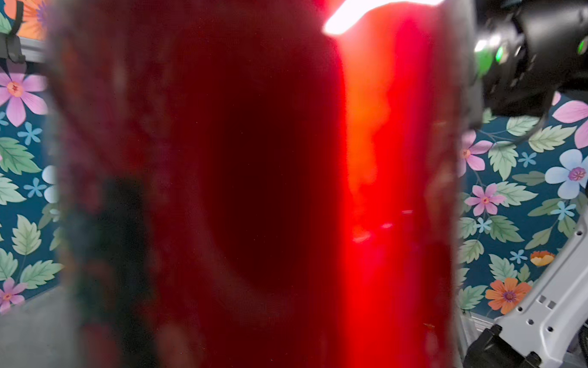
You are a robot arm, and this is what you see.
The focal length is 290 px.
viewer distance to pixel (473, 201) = 64.9 centimeters
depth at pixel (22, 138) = 47.7 centimeters
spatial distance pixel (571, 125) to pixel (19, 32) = 95.7 centimeters
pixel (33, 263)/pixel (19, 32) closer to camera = pixel (19, 32)
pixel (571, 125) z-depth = 58.1 centimeters
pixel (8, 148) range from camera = 46.2 centimeters
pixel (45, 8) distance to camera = 46.7 centimeters
